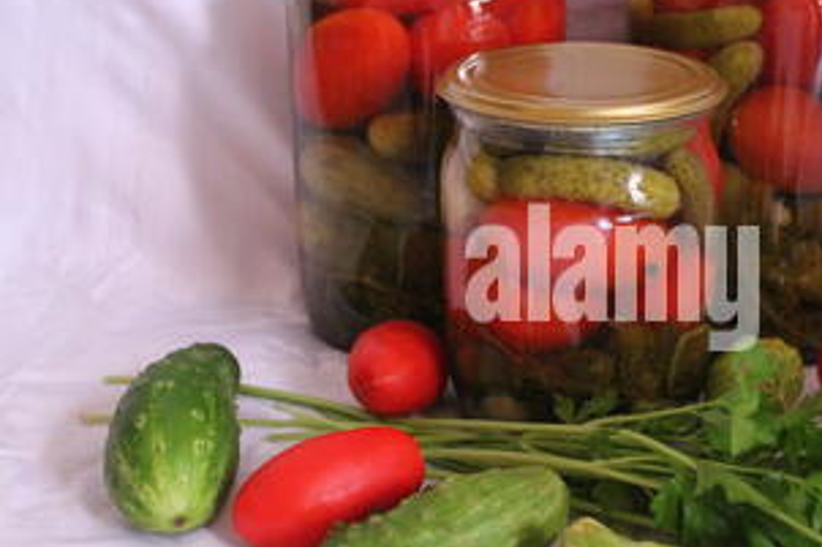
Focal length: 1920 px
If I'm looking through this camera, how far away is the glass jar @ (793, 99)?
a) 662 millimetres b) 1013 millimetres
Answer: a
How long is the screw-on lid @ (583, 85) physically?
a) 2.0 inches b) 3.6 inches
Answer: b
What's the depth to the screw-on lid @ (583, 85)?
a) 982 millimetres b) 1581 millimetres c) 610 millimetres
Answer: c
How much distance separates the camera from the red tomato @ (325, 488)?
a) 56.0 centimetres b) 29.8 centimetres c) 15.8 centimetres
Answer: a
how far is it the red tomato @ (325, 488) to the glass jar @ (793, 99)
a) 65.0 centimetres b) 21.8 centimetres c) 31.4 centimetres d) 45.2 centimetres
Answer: b
